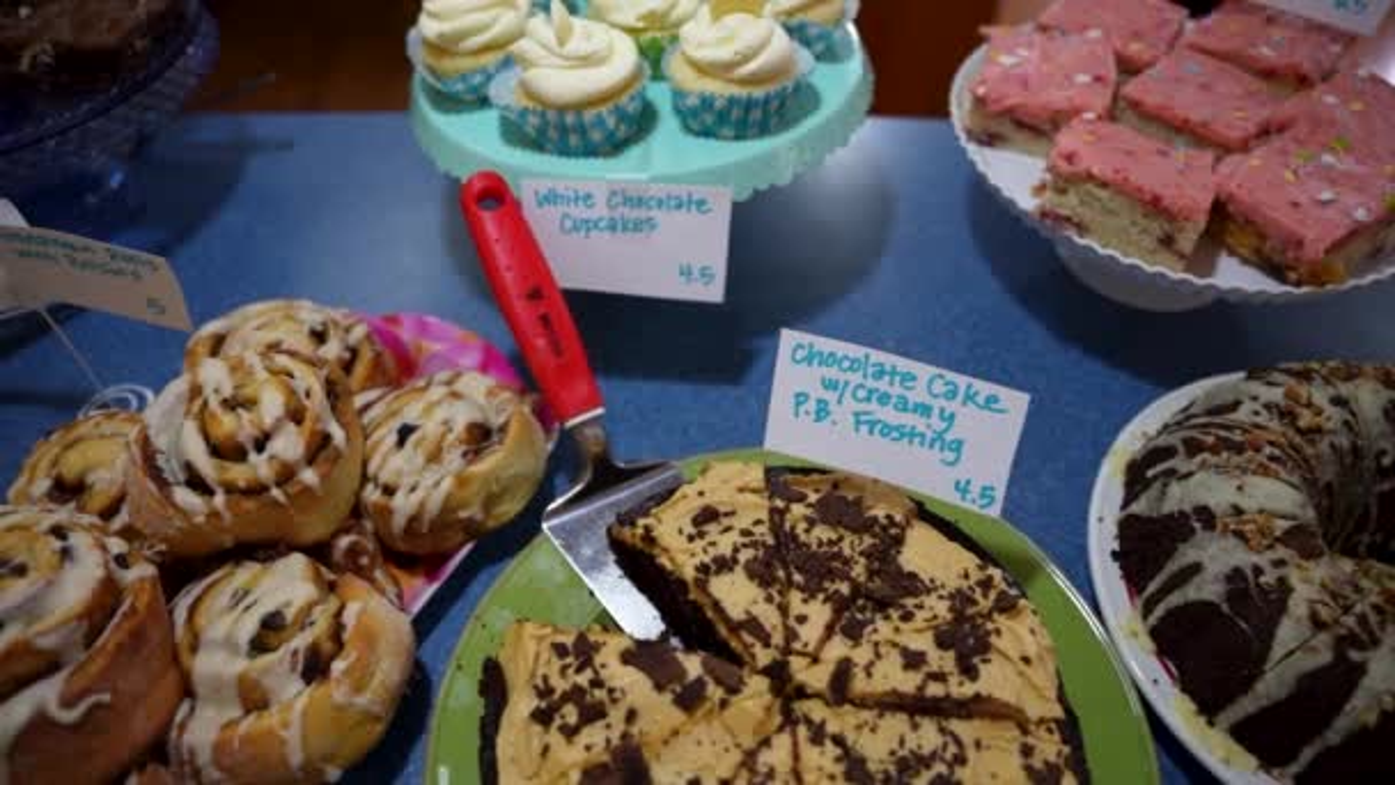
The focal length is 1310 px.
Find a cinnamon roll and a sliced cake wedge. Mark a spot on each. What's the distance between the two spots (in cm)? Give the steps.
Cinnamon roll: pixel (246, 455), depth ~ 52.6 cm
Sliced cake wedge: pixel (1129, 191), depth ~ 66.0 cm
Gap across the image ~ 41.8 cm
Depth gap = 66.0 - 52.6 = 13.4 cm
Distance = sqrt(gap across the image**2 + depth gap**2) = sqrt(41.8**2 + 13.4**2) = 43.9 cm
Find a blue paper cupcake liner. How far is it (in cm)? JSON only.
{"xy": [572, 122], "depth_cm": 63.4}
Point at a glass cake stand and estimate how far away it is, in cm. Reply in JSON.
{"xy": [664, 136], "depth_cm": 66.7}
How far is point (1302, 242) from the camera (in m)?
0.624
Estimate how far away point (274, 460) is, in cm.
52.3
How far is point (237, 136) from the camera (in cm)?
86.6
